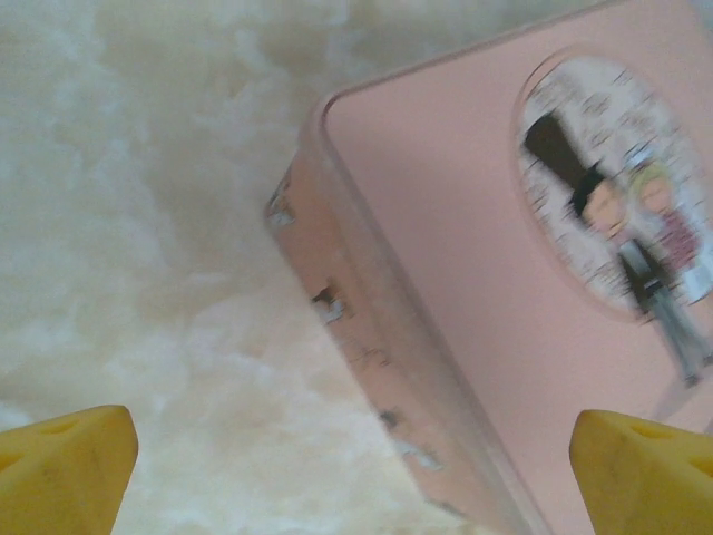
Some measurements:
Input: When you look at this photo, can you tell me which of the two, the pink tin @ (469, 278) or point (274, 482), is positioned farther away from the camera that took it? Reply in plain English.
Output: Between the pink tin @ (469, 278) and point (274, 482), the one lying at greater depth is point (274, 482).
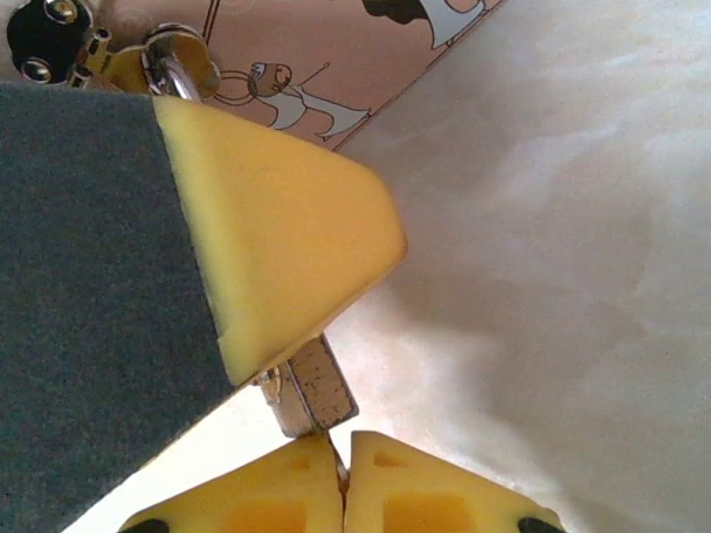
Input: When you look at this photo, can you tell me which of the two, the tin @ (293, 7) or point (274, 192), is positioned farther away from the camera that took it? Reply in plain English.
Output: Between the tin @ (293, 7) and point (274, 192), the one lying at greater depth is the tin @ (293, 7).
